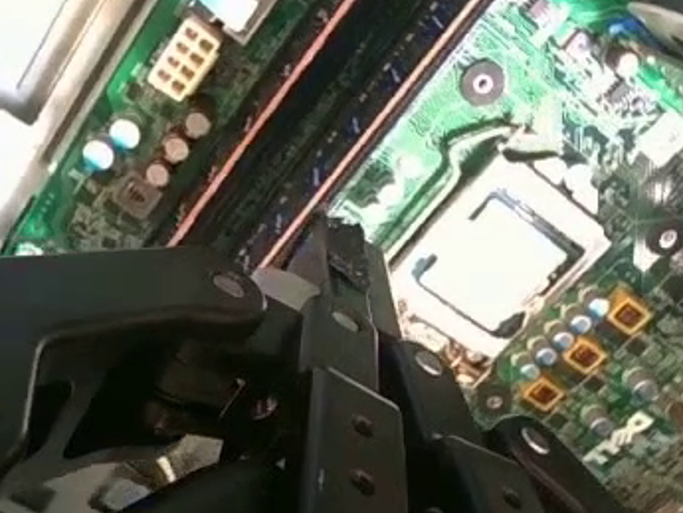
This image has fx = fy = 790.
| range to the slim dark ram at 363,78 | 0.203 m. |
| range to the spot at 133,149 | 0.216 m. |
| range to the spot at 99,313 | 0.089 m. |
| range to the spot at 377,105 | 0.193 m. |
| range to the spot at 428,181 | 0.225 m. |
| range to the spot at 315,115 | 0.210 m. |
